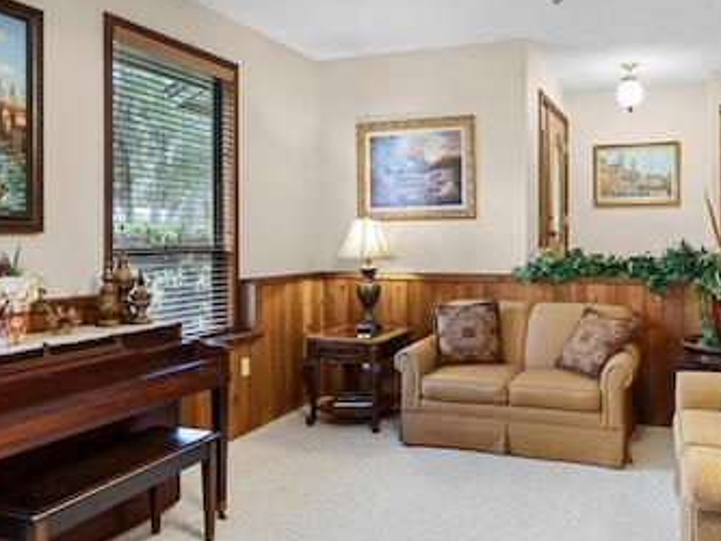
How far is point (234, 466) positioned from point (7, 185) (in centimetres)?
187

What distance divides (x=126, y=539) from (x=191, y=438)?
0.52 m

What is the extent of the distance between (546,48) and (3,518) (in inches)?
161

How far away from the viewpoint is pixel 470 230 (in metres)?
4.52

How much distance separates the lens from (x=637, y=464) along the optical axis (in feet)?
11.3

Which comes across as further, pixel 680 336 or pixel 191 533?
pixel 680 336

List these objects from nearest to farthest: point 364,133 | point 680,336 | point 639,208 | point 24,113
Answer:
point 24,113 → point 680,336 → point 364,133 → point 639,208

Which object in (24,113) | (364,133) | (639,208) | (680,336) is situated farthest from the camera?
(639,208)

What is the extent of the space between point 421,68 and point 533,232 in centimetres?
150

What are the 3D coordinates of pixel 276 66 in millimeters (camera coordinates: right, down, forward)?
(-579, -1472, 4493)

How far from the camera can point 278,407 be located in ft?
15.2

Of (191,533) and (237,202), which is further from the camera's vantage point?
(237,202)

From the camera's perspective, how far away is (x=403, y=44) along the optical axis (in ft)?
14.5

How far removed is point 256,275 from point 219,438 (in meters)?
1.56

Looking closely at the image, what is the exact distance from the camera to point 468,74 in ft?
14.4

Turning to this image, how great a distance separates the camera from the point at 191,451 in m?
2.80

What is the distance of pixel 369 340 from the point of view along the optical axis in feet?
13.8

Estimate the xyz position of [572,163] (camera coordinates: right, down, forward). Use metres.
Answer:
(2.14, -1.08, 5.96)

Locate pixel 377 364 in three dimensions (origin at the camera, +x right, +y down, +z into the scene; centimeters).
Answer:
(14, 60, 419)

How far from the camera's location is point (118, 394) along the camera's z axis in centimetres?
258

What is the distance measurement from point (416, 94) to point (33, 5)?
2.51 metres

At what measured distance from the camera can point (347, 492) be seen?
10.8ft

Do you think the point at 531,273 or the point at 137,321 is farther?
the point at 531,273
